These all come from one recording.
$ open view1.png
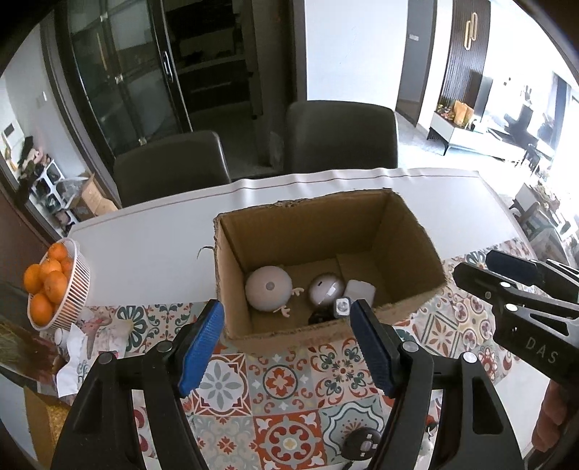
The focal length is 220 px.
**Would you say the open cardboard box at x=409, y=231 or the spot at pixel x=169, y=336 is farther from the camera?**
spot at pixel x=169, y=336

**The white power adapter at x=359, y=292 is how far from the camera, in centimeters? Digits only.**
30.1

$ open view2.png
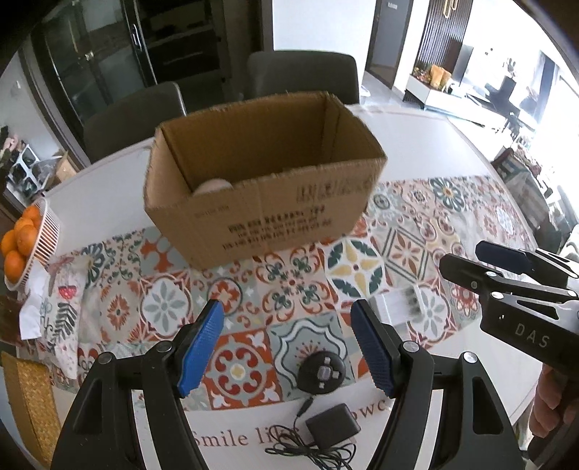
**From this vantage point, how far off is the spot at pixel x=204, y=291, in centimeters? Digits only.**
28.2

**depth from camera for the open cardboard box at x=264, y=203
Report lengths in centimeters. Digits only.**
19.6

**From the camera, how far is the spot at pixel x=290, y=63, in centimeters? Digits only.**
51.5

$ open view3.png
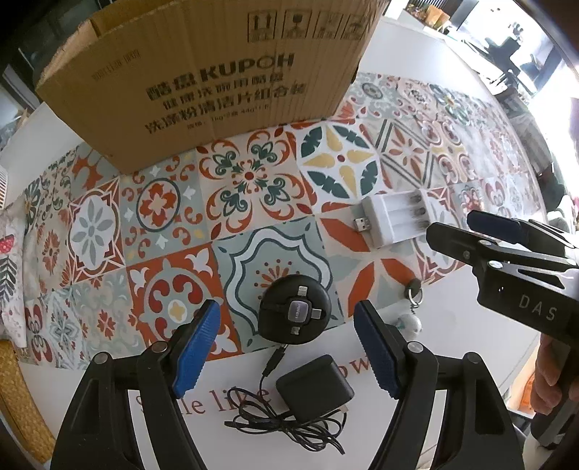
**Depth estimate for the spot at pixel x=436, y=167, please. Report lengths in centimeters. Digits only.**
21.7

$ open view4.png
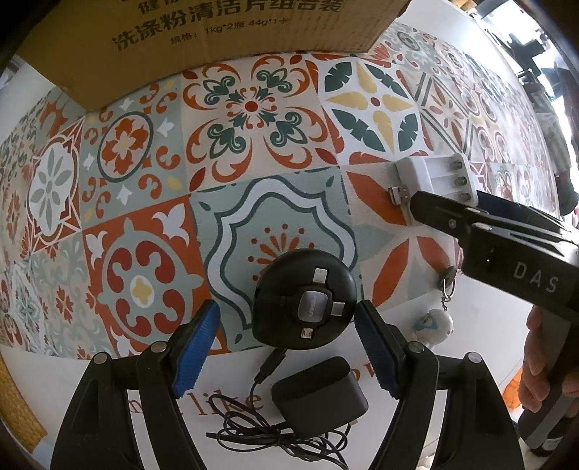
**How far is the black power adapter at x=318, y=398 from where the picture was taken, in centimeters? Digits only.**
10.8

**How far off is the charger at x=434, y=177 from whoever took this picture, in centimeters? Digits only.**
13.2

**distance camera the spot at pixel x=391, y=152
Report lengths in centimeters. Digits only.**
13.4

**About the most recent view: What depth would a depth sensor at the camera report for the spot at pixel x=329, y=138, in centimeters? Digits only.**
12.7

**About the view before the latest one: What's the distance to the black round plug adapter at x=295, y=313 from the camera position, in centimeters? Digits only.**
15.3

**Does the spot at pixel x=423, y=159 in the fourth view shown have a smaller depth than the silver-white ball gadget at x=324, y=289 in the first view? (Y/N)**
Y

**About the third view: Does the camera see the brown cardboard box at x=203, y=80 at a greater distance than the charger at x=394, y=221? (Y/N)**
N

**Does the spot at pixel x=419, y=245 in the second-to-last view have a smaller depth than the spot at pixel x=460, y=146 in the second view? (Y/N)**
Y

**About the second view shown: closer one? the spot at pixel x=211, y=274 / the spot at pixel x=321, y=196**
spot at pixel x=321, y=196

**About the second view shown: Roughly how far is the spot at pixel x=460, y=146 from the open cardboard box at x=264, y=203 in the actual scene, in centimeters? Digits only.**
64.6

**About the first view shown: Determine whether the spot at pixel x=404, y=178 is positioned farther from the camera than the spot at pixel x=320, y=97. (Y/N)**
N

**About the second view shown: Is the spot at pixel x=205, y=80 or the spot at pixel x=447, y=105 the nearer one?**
spot at pixel x=447, y=105

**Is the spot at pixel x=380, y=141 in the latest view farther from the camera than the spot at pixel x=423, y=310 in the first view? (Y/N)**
N

